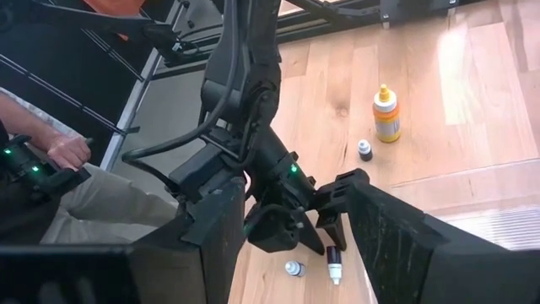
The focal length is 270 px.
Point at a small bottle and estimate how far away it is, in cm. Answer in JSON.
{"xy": [385, 100], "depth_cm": 35.4}
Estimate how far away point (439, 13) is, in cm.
49.6
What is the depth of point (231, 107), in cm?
25.6
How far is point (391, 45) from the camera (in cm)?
50.8
